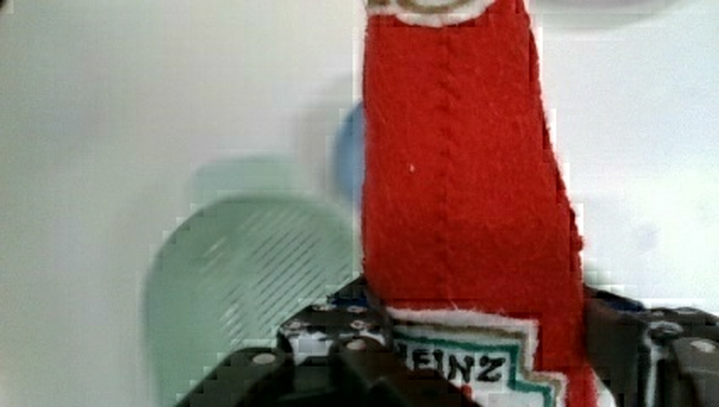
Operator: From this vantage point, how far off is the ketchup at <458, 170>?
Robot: 15.1cm
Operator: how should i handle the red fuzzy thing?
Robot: hold it gently around the middle, since it looks like soft felt that could get squashed or snagged.
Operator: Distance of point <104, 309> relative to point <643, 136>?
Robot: 45.6cm
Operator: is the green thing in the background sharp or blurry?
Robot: blurry
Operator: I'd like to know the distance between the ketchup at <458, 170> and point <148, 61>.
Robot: 36.0cm
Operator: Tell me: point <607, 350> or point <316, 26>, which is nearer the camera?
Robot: point <607, 350>
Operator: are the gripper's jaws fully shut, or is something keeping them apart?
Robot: held apart, gripping something
